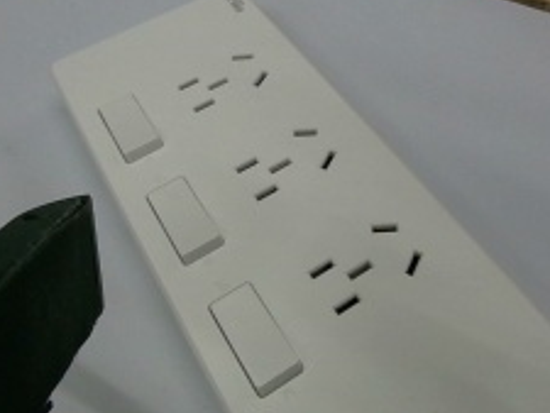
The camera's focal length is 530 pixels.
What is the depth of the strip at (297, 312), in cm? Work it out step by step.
True span ≈ 8.3 cm
Opposite edges: (216, 387), (427, 193)
Apparent span = sqrt((427 - 216)^2 + (387 - 193)^2) = 287 px
Depth = focal length * true span / apparent span = 530 * 8.3 / 287 = 15.3 cm
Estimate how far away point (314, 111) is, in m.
0.185
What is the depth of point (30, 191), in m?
0.203
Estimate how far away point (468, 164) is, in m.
0.199
